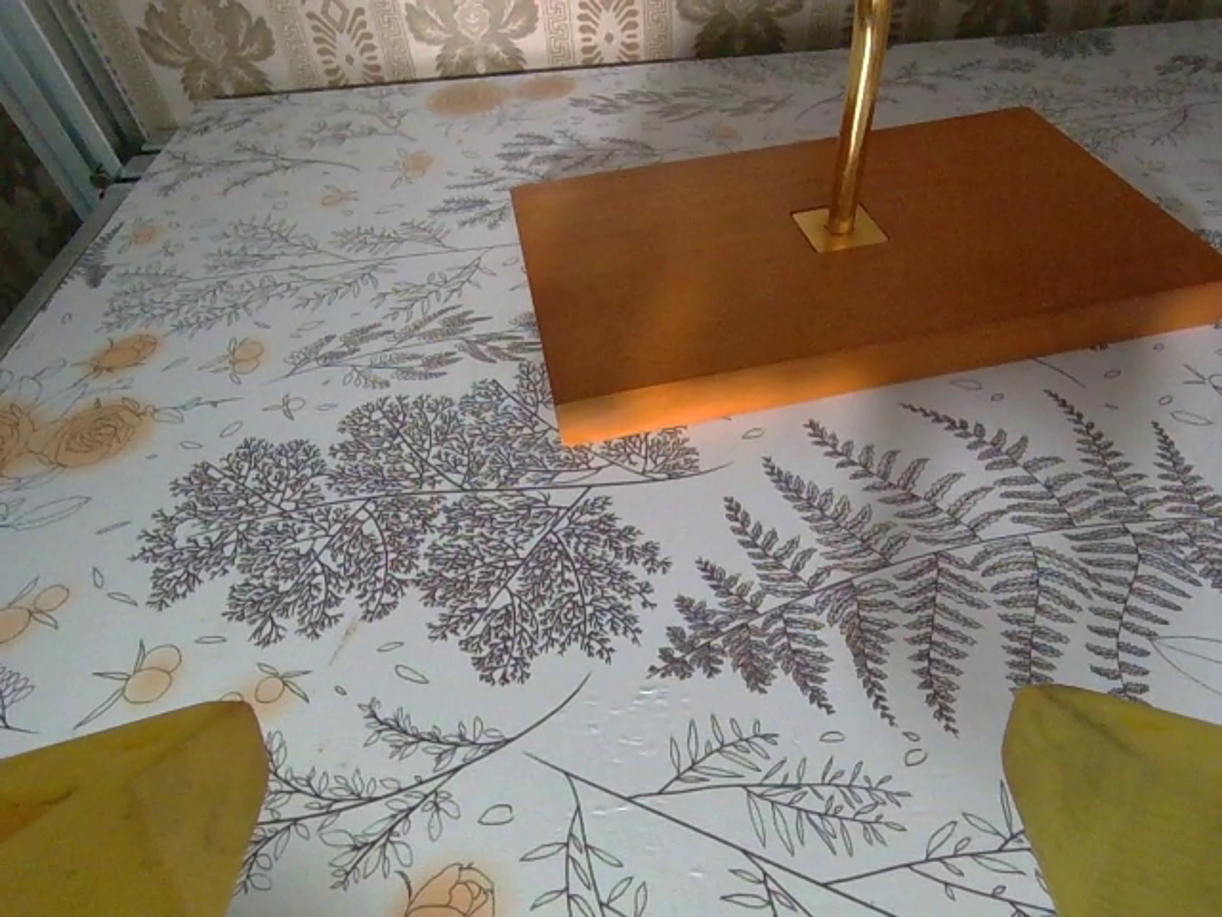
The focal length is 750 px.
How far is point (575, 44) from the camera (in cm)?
40.1
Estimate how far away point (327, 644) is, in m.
0.18
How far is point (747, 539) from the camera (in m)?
0.19
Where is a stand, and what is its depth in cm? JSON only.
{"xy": [860, 287], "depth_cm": 23.0}
